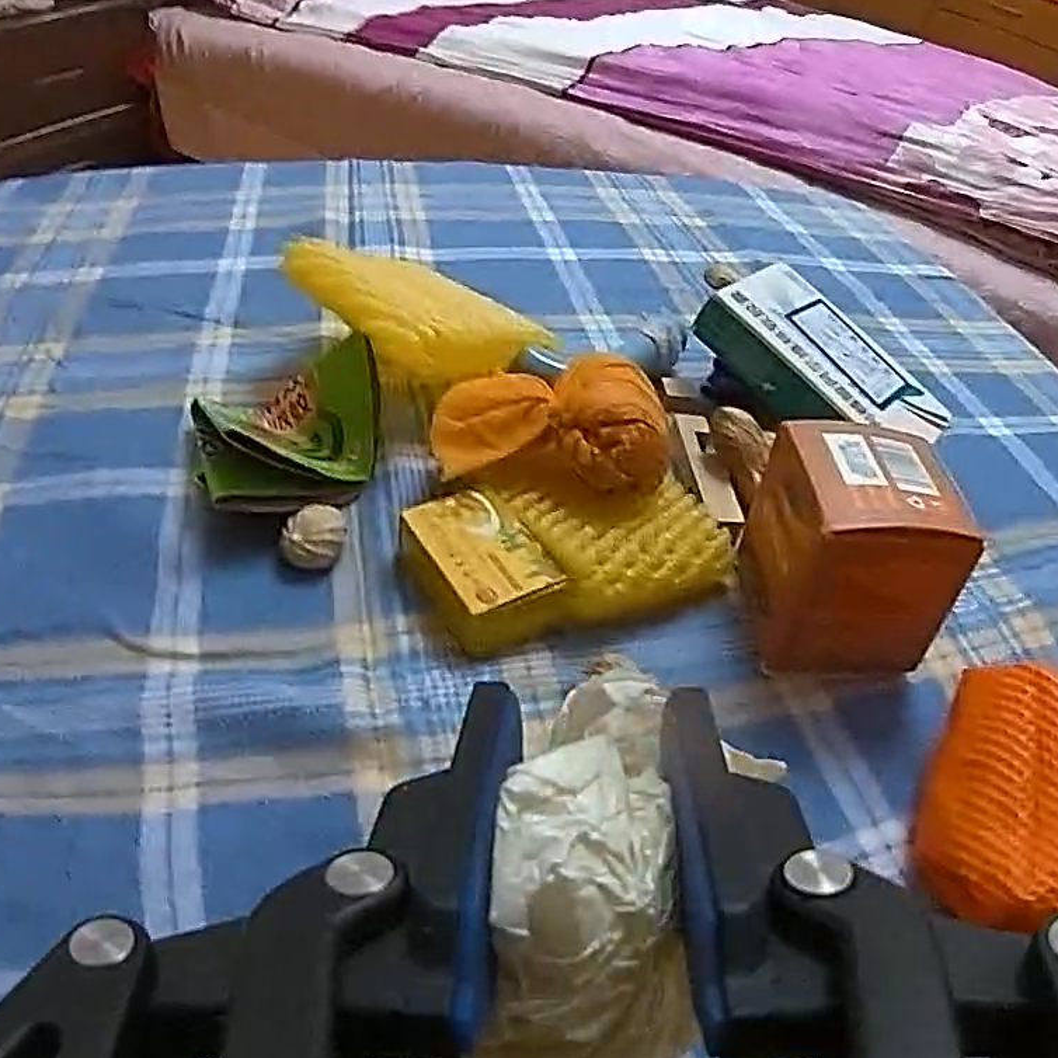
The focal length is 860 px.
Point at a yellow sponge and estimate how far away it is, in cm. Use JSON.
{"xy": [629, 552], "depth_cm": 21.6}
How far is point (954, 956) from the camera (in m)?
0.069
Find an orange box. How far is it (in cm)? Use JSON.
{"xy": [863, 545], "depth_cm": 18.8}
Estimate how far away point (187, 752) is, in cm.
16.8
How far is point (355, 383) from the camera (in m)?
0.253
